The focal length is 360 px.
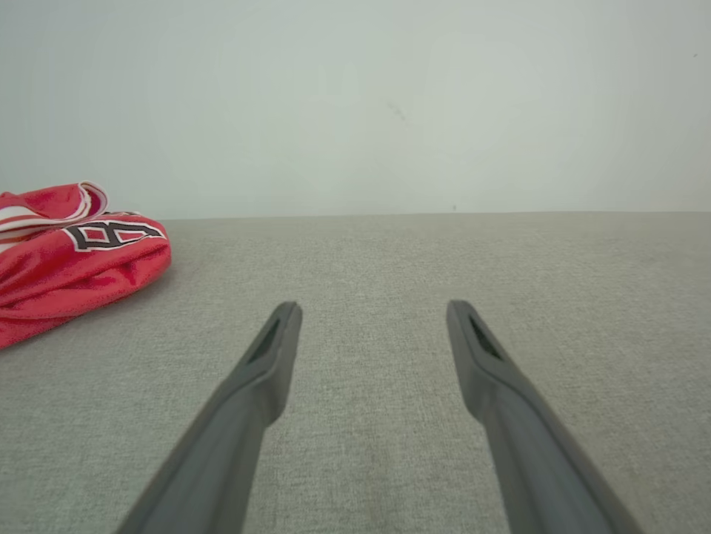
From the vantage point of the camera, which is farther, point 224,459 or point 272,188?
point 272,188

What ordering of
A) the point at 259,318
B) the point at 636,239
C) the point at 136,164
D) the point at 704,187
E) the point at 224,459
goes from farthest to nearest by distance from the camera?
the point at 704,187
the point at 136,164
the point at 636,239
the point at 259,318
the point at 224,459

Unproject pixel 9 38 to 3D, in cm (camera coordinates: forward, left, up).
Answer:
(47.9, 48.4, 31.9)

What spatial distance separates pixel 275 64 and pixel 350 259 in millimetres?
390

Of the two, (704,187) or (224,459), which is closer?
(224,459)

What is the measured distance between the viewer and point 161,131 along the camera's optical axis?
1.892 ft

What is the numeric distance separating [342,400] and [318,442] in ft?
0.084

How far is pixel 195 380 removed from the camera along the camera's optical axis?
0.216 m

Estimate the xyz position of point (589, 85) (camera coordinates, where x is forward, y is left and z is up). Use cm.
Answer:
(61.7, -41.8, 32.3)

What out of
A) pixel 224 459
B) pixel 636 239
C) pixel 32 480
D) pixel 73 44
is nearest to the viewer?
pixel 224 459

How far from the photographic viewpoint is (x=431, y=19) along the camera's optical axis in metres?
0.535

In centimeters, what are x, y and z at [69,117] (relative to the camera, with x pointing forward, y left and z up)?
(54.9, 44.3, 23.1)

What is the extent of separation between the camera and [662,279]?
28.9 cm

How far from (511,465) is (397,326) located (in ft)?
0.608

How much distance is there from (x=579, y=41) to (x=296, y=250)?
24.04 inches

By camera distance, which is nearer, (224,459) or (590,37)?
(224,459)

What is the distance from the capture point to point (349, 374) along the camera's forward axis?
218 mm

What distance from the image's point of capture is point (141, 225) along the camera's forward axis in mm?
287

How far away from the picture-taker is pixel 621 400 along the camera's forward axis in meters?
0.204

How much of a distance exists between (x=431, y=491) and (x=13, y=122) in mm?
751

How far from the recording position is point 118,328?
0.253 meters

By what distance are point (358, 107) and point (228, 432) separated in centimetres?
60.0

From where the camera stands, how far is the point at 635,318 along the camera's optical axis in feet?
0.831
